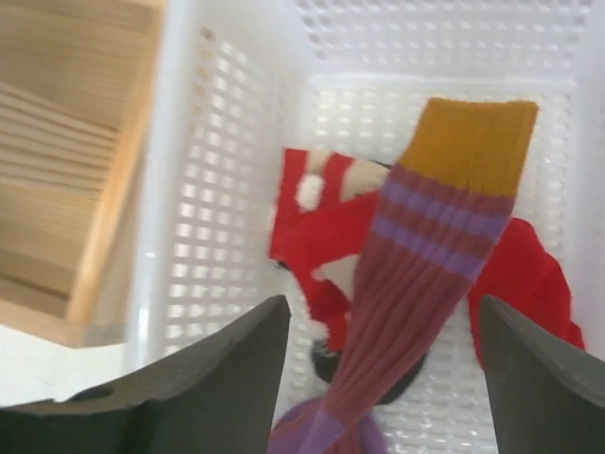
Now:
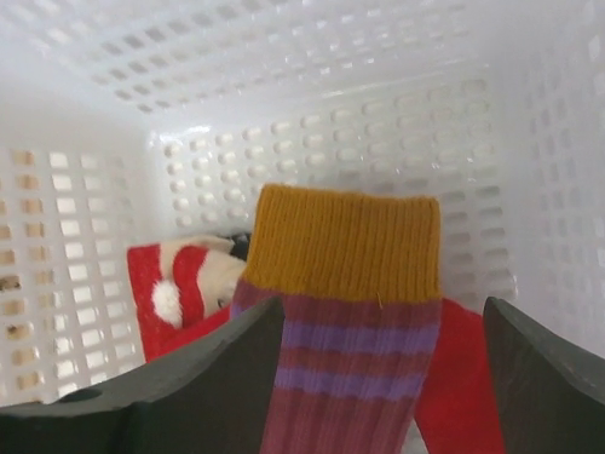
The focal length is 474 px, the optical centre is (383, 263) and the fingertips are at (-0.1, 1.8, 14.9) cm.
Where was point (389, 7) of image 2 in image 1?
[515, 26]
